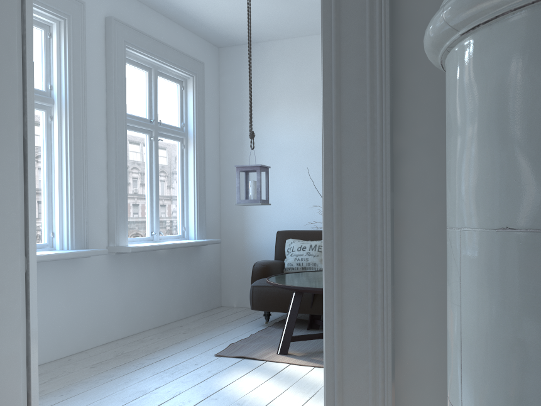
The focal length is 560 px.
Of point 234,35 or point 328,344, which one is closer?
point 328,344

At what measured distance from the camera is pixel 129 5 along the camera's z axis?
15.4ft

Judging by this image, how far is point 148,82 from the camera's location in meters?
5.02

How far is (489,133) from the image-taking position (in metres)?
0.85

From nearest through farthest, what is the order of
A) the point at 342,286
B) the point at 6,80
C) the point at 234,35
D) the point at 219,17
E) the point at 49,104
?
the point at 342,286 < the point at 6,80 < the point at 49,104 < the point at 219,17 < the point at 234,35

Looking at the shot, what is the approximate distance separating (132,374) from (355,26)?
2743 mm

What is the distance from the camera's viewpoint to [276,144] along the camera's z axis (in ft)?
19.2

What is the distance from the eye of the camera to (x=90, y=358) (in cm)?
385

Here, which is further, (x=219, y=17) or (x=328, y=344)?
(x=219, y=17)

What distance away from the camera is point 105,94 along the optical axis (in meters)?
4.40

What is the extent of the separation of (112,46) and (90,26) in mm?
216

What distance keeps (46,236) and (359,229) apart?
3.06 m

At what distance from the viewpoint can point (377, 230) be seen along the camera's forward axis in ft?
4.48

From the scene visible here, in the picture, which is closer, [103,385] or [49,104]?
[103,385]

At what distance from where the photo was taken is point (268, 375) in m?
3.38

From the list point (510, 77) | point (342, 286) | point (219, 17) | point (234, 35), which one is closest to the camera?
point (510, 77)

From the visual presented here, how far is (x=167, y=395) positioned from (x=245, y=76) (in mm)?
3827

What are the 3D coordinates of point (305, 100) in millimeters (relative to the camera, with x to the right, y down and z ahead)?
(361, -1048, 5730)

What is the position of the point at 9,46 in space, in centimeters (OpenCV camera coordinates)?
(-98, -59, 215)

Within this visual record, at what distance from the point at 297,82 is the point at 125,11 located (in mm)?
1871

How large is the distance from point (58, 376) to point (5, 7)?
87.8 inches

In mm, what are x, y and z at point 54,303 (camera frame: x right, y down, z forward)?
(-1482, 694, 3842)

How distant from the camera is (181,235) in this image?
547 cm
